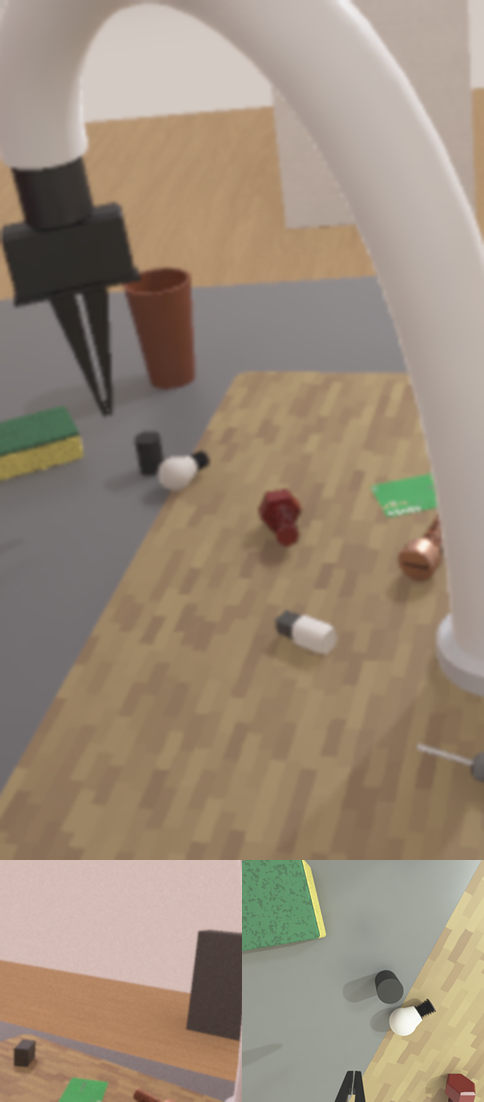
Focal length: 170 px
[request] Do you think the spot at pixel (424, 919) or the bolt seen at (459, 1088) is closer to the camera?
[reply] spot at pixel (424, 919)
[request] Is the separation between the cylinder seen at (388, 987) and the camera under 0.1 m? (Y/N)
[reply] N
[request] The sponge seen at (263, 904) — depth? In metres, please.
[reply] 0.141
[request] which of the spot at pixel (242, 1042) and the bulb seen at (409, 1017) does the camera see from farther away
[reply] spot at pixel (242, 1042)
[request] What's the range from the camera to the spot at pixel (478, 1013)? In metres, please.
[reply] 0.200
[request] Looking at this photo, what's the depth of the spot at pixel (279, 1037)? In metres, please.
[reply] 0.210
